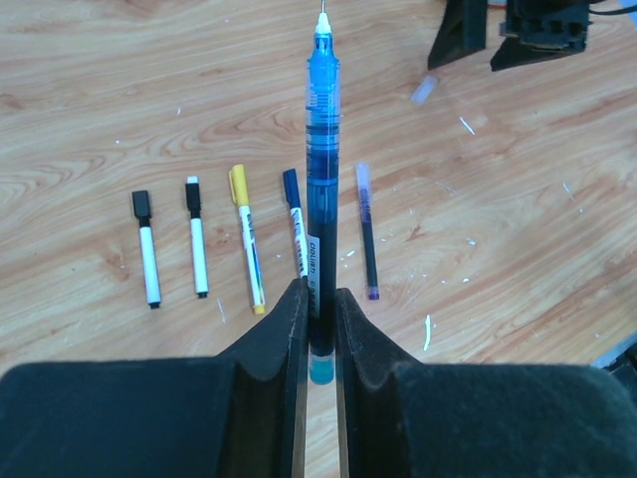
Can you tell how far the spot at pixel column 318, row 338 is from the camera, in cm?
Maybe 13 centimetres.
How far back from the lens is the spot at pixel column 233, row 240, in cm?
That's 36 centimetres.
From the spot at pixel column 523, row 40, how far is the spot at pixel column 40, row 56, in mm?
Straight line: 426 millimetres.
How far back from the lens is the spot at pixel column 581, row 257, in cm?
44 centimetres, roughly.
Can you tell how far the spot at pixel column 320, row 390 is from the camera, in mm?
The depth is 340 millimetres.
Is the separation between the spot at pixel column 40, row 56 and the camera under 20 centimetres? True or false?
false
